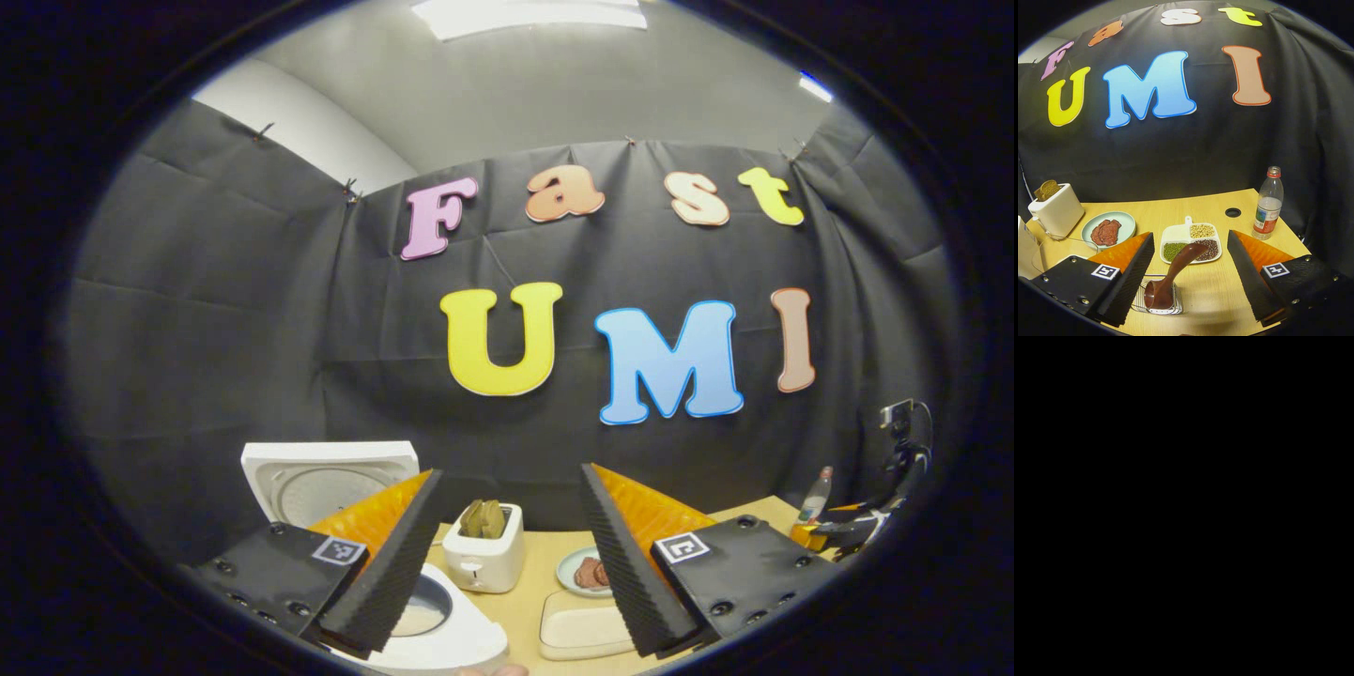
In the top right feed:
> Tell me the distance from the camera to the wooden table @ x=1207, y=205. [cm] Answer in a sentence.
From where the picture was taken, the wooden table @ x=1207, y=205 is about 49.7 cm away.
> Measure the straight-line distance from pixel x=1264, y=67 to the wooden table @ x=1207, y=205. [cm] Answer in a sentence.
The direct distance between pixel x=1264, y=67 and the wooden table @ x=1207, y=205 works out to 61.3 cm.
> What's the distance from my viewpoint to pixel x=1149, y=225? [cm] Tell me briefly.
Along the camera's viewing axis, pixel x=1149, y=225 is 43.1 cm out.
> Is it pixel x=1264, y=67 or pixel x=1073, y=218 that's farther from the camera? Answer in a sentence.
Of pixel x=1264, y=67 and pixel x=1073, y=218, the one with the larger depth is pixel x=1073, y=218.
